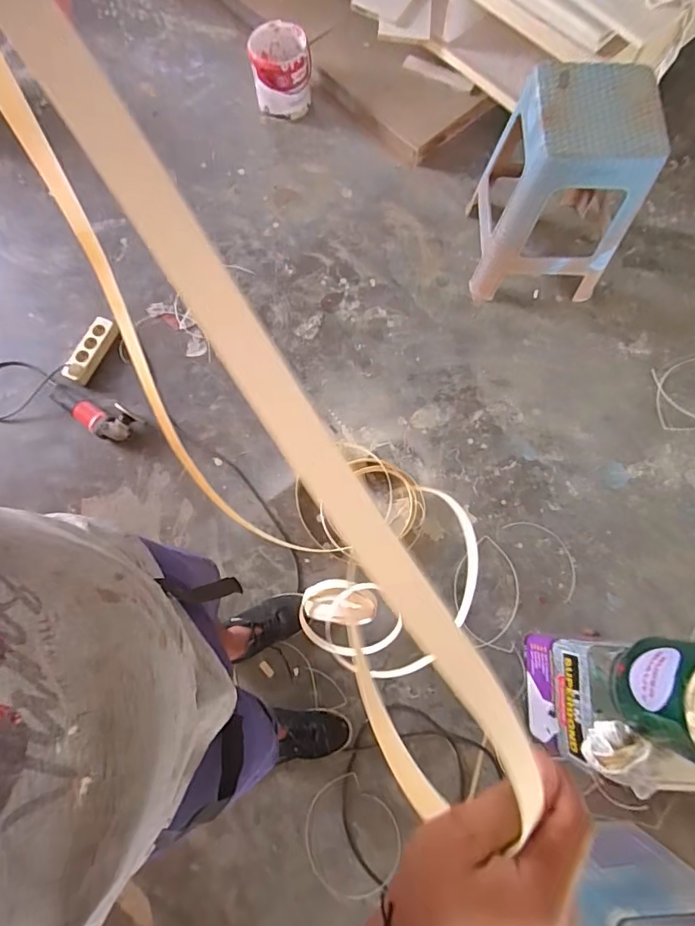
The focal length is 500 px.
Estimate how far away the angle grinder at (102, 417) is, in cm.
135.9
